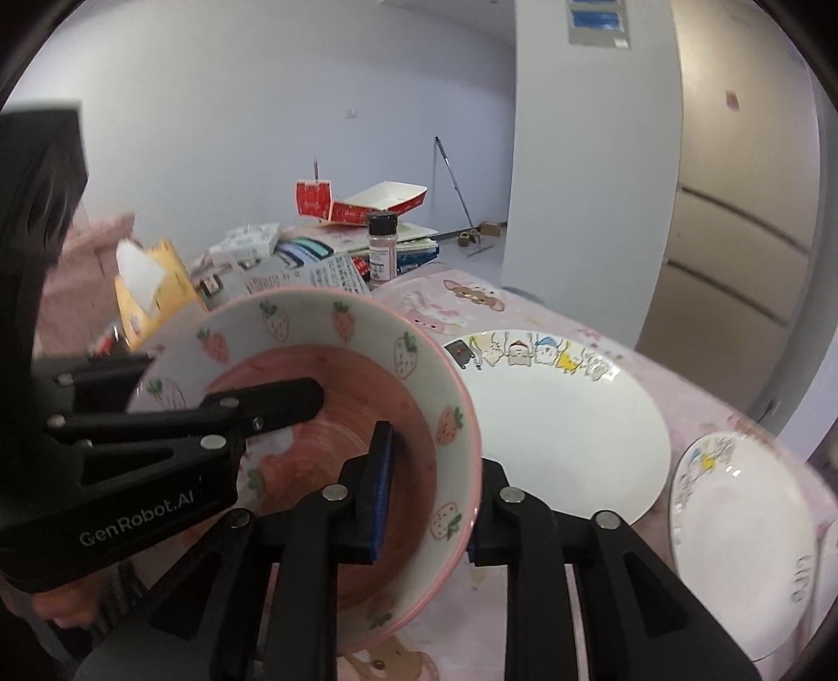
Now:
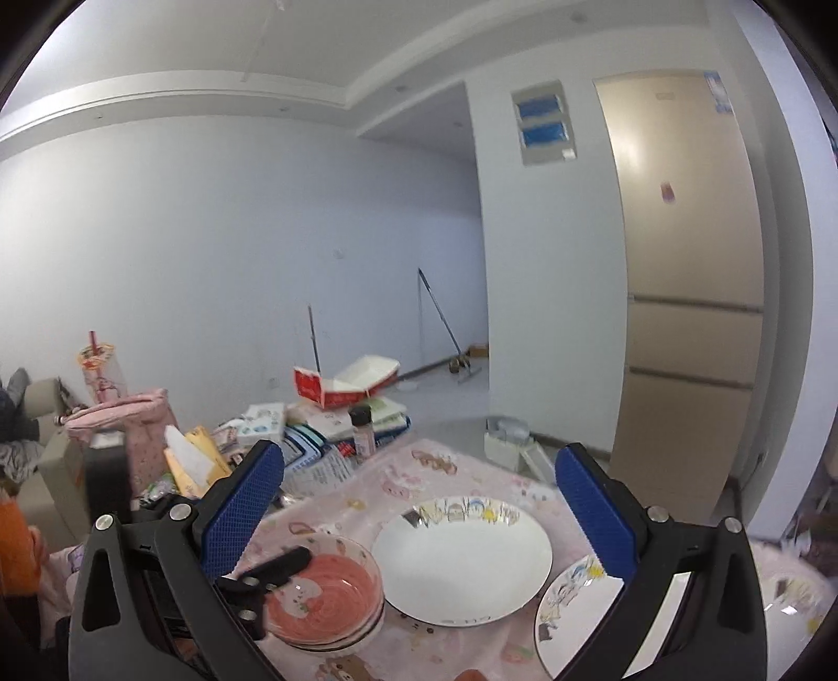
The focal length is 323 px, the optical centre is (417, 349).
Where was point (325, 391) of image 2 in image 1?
[335, 201]
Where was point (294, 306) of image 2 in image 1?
[298, 164]
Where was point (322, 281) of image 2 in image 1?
[331, 140]
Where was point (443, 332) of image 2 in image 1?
[456, 204]
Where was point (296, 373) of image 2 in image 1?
[299, 186]
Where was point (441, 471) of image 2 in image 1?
[485, 307]
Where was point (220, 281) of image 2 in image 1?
[218, 140]
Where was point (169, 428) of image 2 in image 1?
[121, 246]
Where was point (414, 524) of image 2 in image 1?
[461, 363]
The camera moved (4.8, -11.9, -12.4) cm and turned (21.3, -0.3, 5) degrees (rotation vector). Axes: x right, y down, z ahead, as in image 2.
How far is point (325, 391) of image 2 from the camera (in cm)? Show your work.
In image 1: (335, 201)
Lens distortion: too large to triangulate
Depth by eye: about 61.5 cm
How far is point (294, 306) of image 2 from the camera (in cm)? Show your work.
In image 1: (298, 164)
Lens distortion: too large to triangulate
Depth by eye: about 233.3 cm
